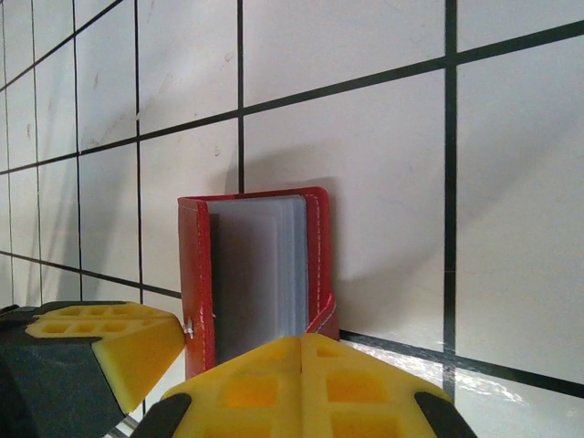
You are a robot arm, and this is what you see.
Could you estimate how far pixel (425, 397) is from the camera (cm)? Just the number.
6.1
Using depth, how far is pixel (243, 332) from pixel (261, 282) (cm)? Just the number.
2.4
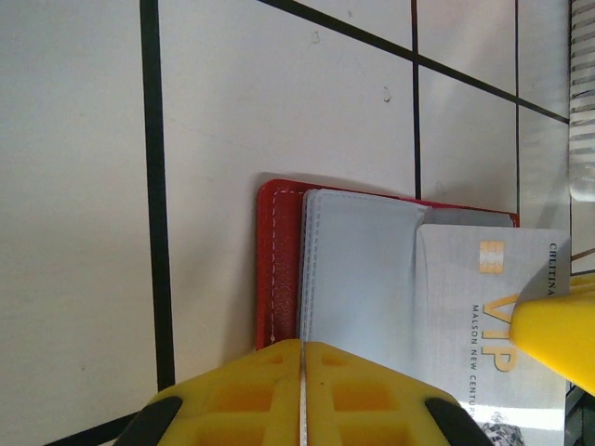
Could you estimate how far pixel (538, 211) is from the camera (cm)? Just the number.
22.6
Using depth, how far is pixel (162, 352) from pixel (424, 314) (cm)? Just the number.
8.7
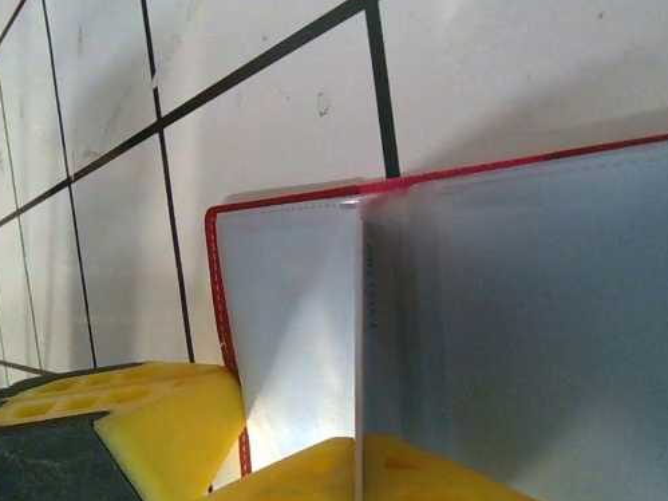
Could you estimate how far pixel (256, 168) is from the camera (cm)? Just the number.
14.6
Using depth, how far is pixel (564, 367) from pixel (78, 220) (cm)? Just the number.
23.3
